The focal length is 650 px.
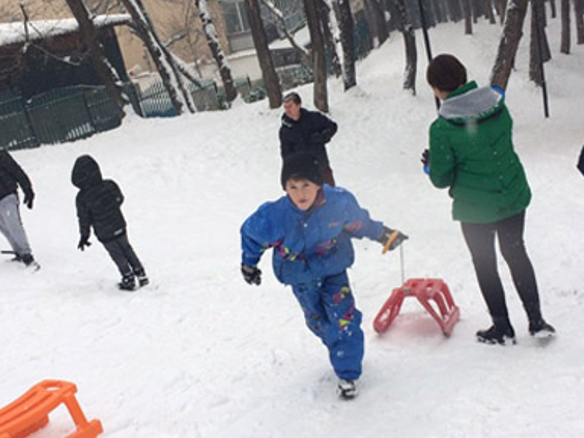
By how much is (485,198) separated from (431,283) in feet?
3.88

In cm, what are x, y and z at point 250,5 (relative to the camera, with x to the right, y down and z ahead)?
(-115, -585, 1796)

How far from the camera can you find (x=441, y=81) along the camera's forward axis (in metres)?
4.14

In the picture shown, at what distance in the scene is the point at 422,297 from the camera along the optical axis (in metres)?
4.89

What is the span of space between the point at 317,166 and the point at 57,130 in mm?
16308

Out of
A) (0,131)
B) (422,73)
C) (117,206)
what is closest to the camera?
(117,206)

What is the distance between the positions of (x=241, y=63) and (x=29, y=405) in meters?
37.8

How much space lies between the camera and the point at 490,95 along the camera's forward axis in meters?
4.08

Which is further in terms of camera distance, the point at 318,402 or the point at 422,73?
the point at 422,73

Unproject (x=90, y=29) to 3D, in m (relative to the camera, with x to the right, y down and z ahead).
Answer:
(-5.95, -5.59, 19.34)

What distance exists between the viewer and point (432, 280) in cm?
524

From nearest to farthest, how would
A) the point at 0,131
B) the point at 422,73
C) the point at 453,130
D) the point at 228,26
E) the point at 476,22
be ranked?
the point at 453,130
the point at 0,131
the point at 422,73
the point at 476,22
the point at 228,26

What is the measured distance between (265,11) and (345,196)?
41.3 metres

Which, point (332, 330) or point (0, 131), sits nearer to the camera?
point (332, 330)

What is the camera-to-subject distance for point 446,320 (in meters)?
4.95

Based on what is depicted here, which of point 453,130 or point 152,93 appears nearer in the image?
point 453,130

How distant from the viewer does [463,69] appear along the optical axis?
13.4 feet

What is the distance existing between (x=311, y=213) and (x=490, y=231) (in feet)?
4.01

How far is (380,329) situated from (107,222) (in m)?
3.63

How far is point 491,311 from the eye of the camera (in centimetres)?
447

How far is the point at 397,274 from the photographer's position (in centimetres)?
690

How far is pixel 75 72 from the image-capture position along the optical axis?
2505 centimetres

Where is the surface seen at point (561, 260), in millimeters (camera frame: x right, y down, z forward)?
(2516, 391, 6110)
